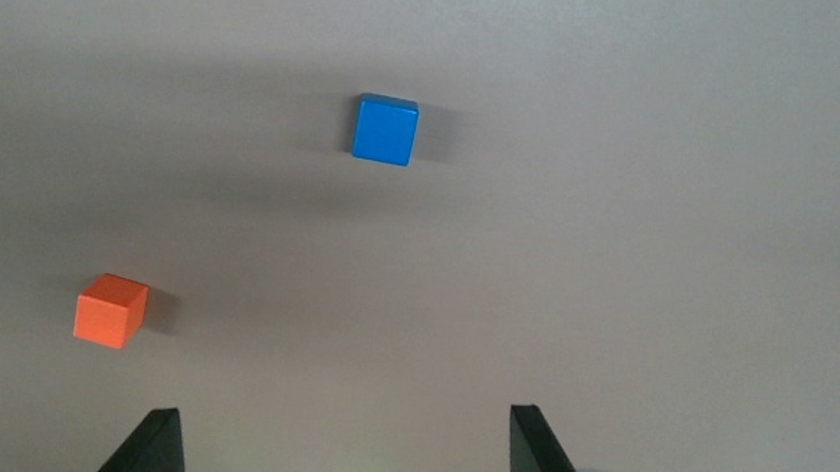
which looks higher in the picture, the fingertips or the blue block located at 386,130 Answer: The blue block located at 386,130
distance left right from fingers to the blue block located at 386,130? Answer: Right: 16 mm
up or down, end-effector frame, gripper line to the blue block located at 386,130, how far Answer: Up: 93 mm
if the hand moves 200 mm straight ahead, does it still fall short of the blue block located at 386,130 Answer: Yes
